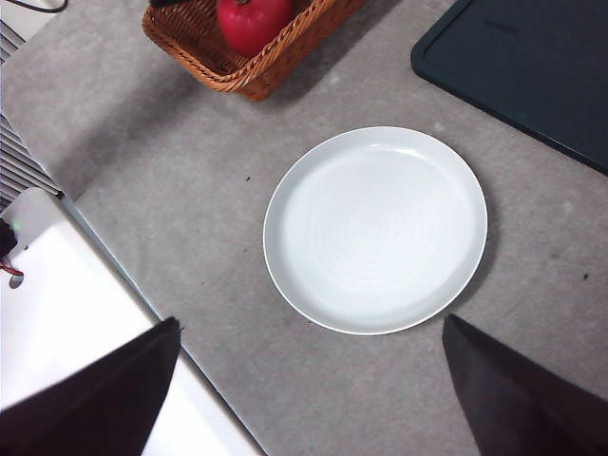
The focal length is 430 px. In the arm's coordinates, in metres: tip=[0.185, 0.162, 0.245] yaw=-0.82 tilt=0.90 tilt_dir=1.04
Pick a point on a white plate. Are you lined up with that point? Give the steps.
White plate: pixel (375, 229)
Spot straight below the gripper: (412, 402)
Gap right in the picture ≈ -0.016 m
Gap up in the picture ≈ 0.137 m
Picture right, in the arm's axes = (cos(yaw), sin(yaw)) = (cos(-0.82), sin(-0.82)) = (0.682, -0.731)
Picture up, in the arm's axes = (-sin(yaw), cos(yaw)) = (0.731, 0.682)
Move = gap right × picture right + gap up × picture up = -0.016 × (0.682, -0.731) + 0.137 × (0.731, 0.682) = (0.089, 0.105) m
Target = tip + move = (0.185, 0.162) + (0.089, 0.105) = (0.274, 0.267) m
Distance to move = √(0.089² + 0.105²) = 0.138 m
Lined up (within 0.02 m)? 0.138 ≥ 0.02, so no
